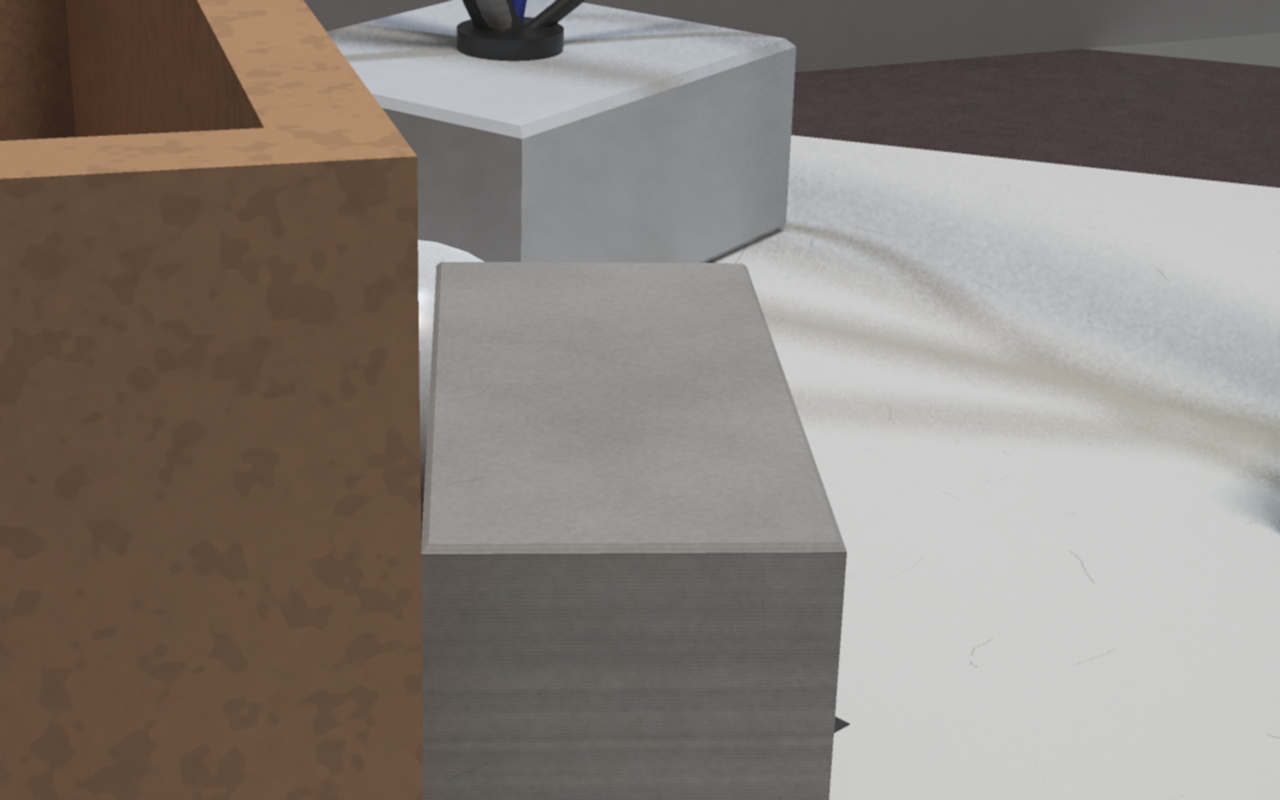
- Is the spot at <31, 745> farther from the camera than the box near <621, 542>, or is it the other way around?
= box near <621, 542>
- depth from camera for the spot at <957, 694>
In centimeters, please.
= 34.0
- If I'm looking through this camera, how far away is the spot at <25, 283> (centimeters)?
= 17.3
